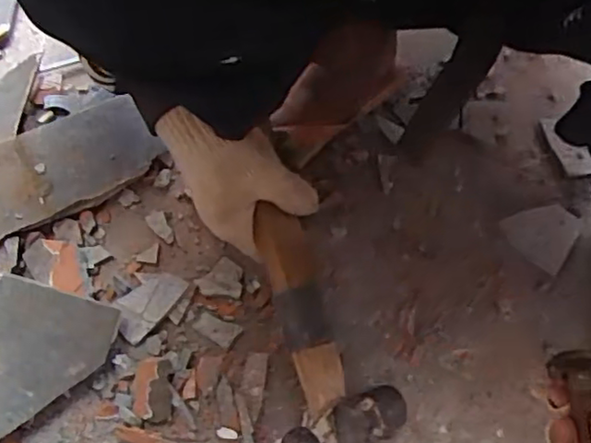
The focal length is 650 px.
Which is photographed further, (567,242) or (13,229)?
(567,242)

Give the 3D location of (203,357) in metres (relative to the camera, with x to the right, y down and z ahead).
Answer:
(-0.075, 0.110, 0.514)

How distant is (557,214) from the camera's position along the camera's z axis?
1.952 ft

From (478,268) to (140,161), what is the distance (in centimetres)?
30.0

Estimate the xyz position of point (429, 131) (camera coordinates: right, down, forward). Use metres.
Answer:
(0.091, -0.064, 0.480)

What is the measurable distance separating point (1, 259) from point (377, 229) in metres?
0.318

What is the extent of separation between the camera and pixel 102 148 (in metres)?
0.553

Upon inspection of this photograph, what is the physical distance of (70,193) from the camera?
0.530m

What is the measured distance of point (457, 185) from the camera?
0.597 meters

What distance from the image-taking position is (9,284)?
0.463m

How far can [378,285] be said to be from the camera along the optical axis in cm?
55.9

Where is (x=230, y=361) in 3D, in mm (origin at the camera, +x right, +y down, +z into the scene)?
(-53, 112, 516)

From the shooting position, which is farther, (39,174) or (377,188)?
(377,188)

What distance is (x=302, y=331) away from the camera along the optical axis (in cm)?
45.7

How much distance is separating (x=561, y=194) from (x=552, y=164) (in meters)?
0.027

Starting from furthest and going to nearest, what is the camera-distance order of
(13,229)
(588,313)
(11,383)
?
1. (588,313)
2. (13,229)
3. (11,383)

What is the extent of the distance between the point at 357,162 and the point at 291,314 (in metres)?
0.190

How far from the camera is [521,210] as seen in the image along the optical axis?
0.597m

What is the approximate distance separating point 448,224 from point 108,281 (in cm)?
29.4

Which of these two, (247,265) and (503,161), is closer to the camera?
(247,265)

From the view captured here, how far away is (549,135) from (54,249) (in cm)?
44.8

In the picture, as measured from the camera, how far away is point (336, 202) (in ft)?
1.899

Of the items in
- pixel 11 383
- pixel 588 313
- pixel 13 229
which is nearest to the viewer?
pixel 11 383
